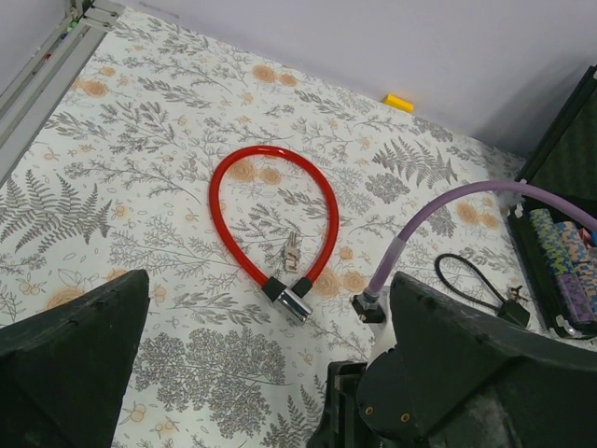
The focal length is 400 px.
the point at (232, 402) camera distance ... 0.388 meters
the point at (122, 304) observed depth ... 0.118 meters
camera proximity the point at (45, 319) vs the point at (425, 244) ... the point at (45, 319)
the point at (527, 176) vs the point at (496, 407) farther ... the point at (527, 176)
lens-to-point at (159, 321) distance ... 0.401 meters
